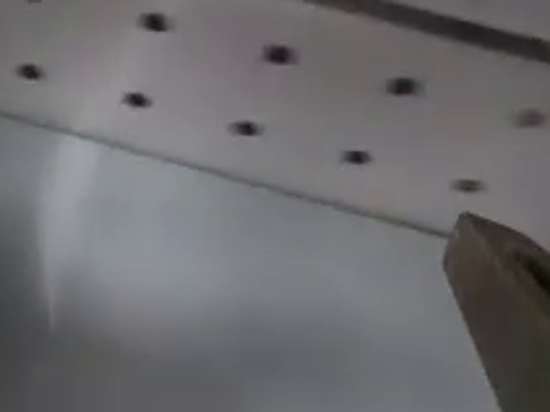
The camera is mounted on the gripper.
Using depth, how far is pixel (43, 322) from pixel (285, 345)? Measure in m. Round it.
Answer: 0.06 meters
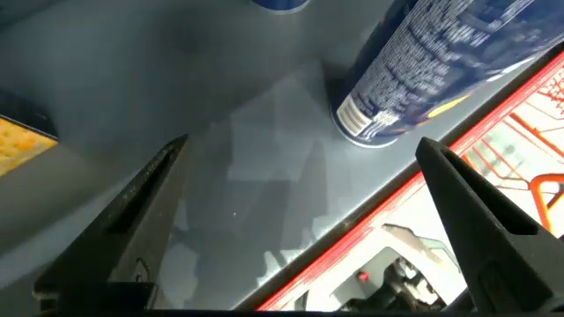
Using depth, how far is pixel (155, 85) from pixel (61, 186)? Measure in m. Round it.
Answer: 0.10 meters
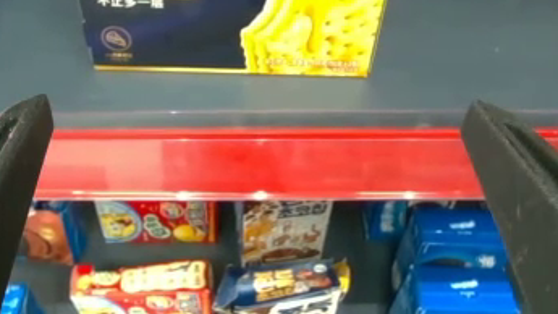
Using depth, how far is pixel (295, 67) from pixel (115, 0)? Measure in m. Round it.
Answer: 0.11 meters
